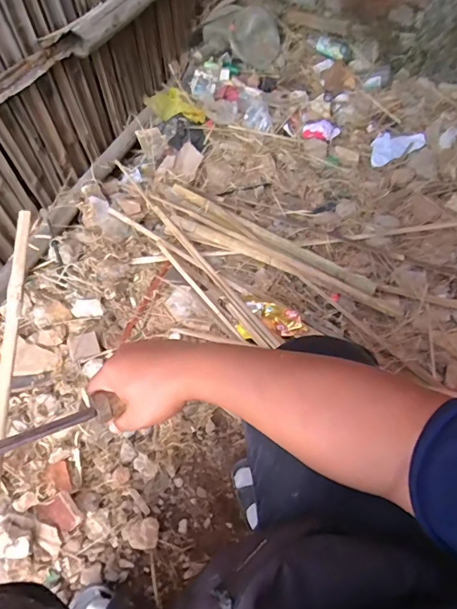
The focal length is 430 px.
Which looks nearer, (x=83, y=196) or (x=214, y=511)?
(x=214, y=511)

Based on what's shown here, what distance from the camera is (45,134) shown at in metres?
0.960

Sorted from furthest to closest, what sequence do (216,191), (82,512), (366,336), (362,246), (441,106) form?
(441,106)
(216,191)
(362,246)
(366,336)
(82,512)

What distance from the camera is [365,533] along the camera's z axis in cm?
38.9

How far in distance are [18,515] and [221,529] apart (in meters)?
0.339

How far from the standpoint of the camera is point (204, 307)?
937mm

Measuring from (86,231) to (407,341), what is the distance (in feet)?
2.544

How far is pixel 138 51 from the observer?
1.199 meters

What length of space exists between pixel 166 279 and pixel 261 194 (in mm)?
366

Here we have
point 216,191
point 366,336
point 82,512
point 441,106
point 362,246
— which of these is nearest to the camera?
point 82,512

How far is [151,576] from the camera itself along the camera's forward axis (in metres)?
0.717

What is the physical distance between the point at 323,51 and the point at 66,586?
1.609 m

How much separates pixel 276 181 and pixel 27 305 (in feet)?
2.263

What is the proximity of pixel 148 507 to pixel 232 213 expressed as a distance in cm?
66.3

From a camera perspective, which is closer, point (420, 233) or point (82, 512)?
point (82, 512)

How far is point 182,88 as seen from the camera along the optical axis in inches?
52.16

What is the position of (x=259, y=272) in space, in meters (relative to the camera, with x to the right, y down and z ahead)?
(0.074, -0.076, 1.005)

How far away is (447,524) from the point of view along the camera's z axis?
1.027ft

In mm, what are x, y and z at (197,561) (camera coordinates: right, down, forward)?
(-50, 429, 731)

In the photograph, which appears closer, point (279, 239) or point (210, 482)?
point (210, 482)

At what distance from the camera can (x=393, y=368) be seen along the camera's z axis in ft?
2.855

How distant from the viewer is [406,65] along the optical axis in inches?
56.00

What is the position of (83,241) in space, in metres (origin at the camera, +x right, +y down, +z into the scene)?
(-0.338, -0.148, 1.023)
